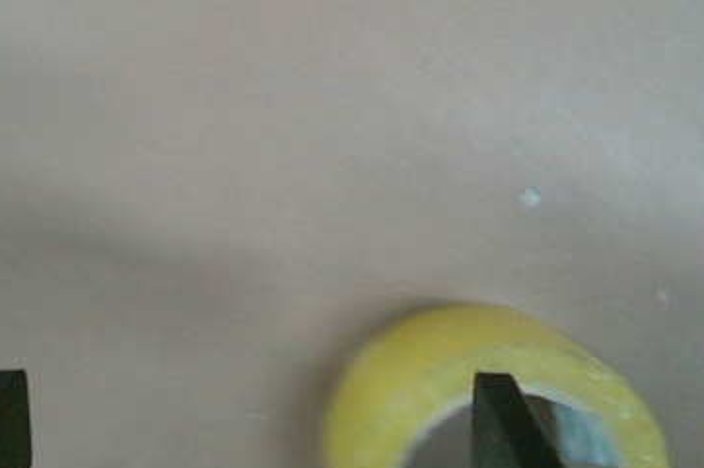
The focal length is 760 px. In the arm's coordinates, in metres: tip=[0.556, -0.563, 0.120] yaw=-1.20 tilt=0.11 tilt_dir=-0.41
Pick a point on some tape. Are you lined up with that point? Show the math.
Tape: pixel (411, 377)
Spot straight below the gripper: (247, 298)
Error right in the picture ≈ 0.052 m
Error up in the picture ≈ -0.018 m
Picture right, in the arm's axes = (cos(yaw), sin(yaw)) = (cos(-1.20), sin(-1.20)) = (0.362, -0.932)
Picture up, in the arm's axes = (-sin(yaw), cos(yaw)) = (0.932, 0.362)
Move = error right × picture right + error up × picture up = 0.052 × (0.362, -0.932) + (-0.018) × (0.932, 0.362) = (0.002, -0.055) m
Target = tip + move = (0.556, -0.563) + (0.002, -0.055) = (0.558, -0.618) m
Distance to move = √(0.002² + (-0.055)²) = 0.055 m
Lined up (within 0.02 m)? 0.055 ≥ 0.02, so no
